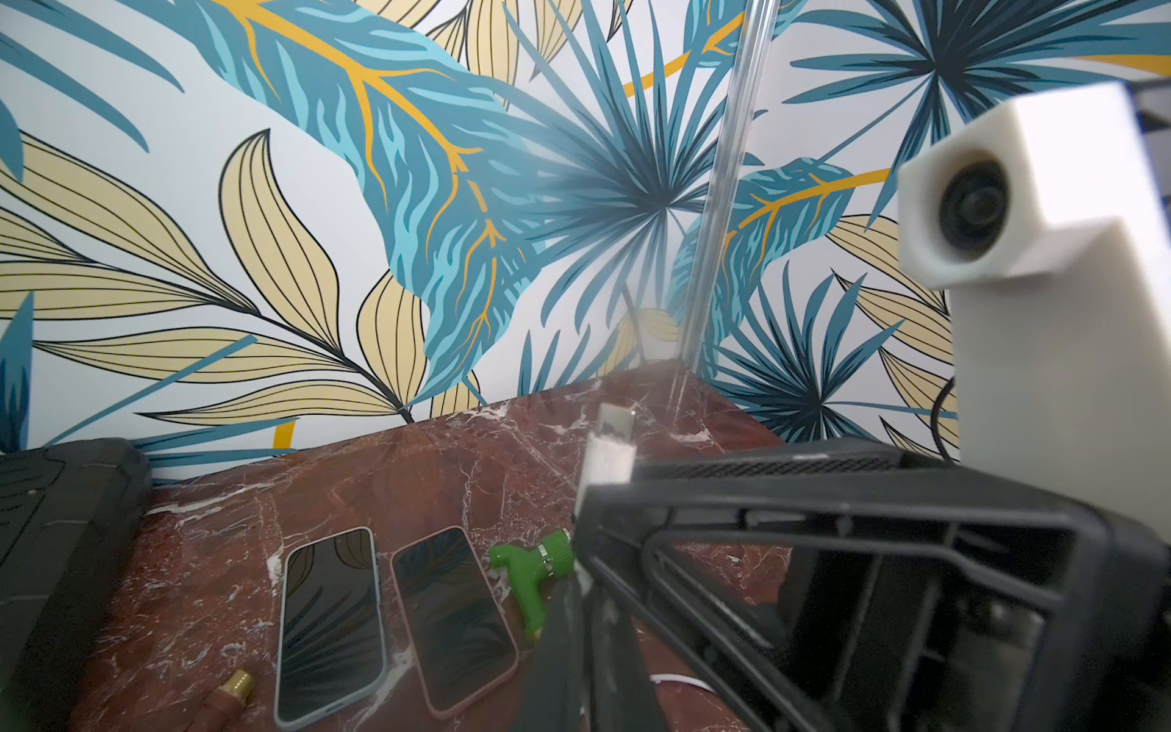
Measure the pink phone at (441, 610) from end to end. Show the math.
Physical size ≈ 14.6 cm
Edge pixels: (411, 544), (481, 695)
Size in the image = √((481 − 411)² + (695 − 544)²) = 166 px
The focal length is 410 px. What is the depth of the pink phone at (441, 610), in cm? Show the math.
Distance = focal length × physical size / size in the image = 410 × 14.6 / 166 = 36.1 cm
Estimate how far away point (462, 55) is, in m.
0.449
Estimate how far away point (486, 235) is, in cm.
55.0
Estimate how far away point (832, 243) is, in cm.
58.0
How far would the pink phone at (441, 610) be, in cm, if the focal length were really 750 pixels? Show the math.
Distance = focal length × physical size / size in the image = 750 × 14.6 / 166 = 66.0 cm
